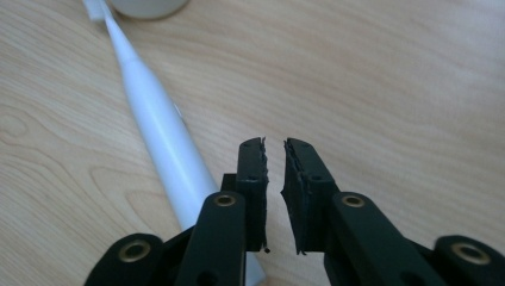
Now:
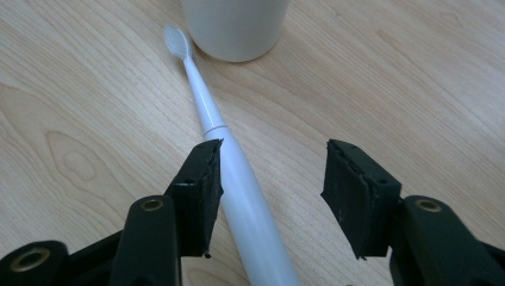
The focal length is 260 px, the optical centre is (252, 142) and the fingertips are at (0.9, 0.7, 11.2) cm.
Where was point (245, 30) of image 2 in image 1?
out of view
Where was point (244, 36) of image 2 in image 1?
out of view
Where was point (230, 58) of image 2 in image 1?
[148, 14]
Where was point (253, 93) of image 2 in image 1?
[174, 39]
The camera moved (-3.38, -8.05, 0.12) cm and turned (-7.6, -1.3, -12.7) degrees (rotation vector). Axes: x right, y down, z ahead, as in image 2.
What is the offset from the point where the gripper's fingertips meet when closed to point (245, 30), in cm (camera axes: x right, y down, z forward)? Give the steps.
Match in image 1: out of view, so can't triangulate
Estimated depth ~ 16.0 cm
Right of the camera = (x - centre x) * depth / focal length = (245 - 252) * 16.0 / 260 = -0.4 cm
Down from the camera = (y - centre y) * depth / focal length = (30 - 142) * 16.0 / 260 = -6.9 cm
From the fingertips = (right, down, depth) - fingertips = (-0.4, -6.9, 16.0) - (0.9, 0.7, 11.2) = (-1.3, -7.6, 4.8) cm
Would closing now pinch that exact spot? no
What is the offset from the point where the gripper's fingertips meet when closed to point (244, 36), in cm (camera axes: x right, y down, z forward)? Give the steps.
Match in image 1: out of view, so can't triangulate
Estimated depth ~ 16.4 cm
Right of the camera = (x - centre x) * depth / focal length = (244 - 252) * 16.4 / 260 = -0.5 cm
Down from the camera = (y - centre y) * depth / focal length = (36 - 142) * 16.4 / 260 = -6.7 cm
From the fingertips = (right, down, depth) - fingertips = (-0.5, -6.7, 16.4) - (0.9, 0.7, 11.2) = (-1.4, -7.4, 5.2) cm
Would closing now pinch that exact spot? no
